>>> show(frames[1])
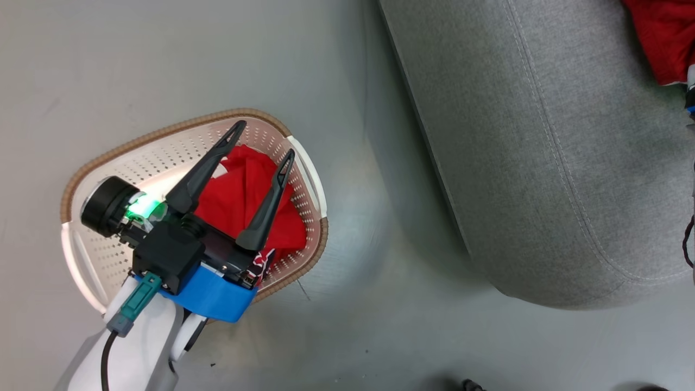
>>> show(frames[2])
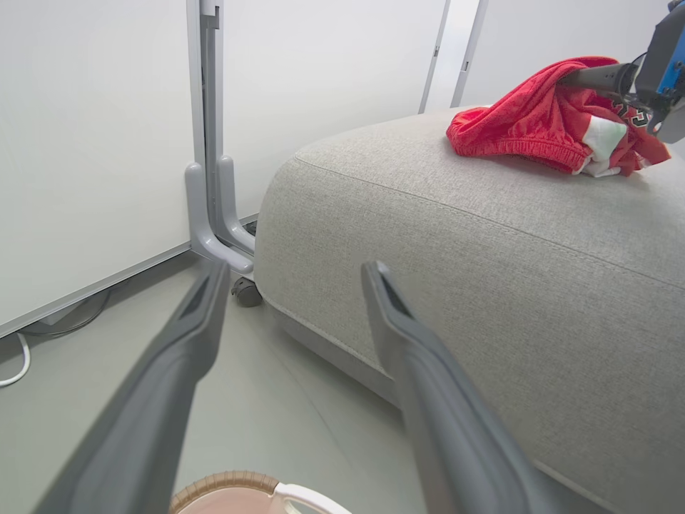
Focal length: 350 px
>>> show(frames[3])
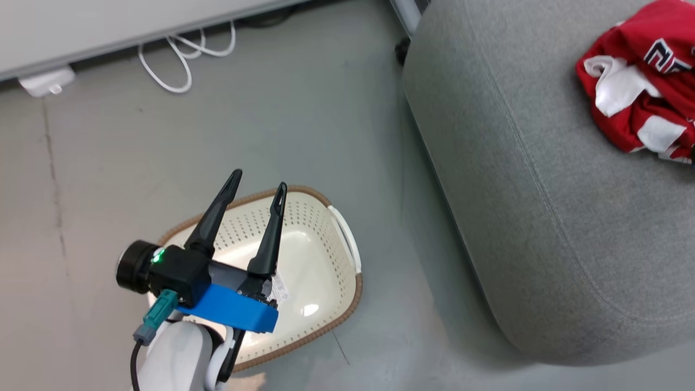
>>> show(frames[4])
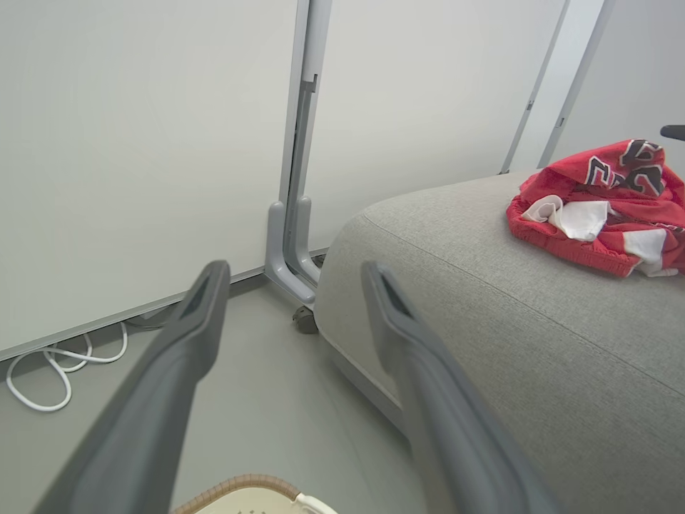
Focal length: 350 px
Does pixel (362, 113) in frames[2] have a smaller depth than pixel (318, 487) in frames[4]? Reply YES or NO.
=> NO
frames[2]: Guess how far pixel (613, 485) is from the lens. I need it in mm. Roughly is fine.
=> roughly 337 mm
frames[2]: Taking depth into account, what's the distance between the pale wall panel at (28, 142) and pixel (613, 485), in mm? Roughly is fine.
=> roughly 748 mm
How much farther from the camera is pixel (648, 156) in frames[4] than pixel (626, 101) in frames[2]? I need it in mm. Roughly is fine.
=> 52 mm
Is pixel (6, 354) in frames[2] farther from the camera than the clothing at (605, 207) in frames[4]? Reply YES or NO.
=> YES
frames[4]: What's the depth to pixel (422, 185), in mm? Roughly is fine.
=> roughly 1159 mm
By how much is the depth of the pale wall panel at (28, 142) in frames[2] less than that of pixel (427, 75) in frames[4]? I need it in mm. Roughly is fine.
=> 505 mm
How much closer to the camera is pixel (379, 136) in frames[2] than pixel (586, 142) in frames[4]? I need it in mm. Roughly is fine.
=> 787 mm
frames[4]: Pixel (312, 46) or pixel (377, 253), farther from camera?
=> pixel (312, 46)
